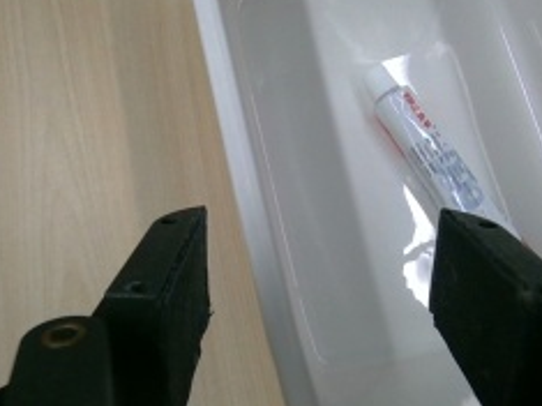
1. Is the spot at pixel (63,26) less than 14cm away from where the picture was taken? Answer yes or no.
no
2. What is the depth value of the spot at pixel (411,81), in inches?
About 11.1in from the camera.
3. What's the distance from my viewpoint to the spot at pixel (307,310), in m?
0.253m, roughly.
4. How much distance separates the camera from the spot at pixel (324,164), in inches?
It's about 10.6in away.
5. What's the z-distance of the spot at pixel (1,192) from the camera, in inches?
I'd say 10.5in.
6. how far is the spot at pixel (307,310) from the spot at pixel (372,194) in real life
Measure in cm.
I'd say 6.9cm.
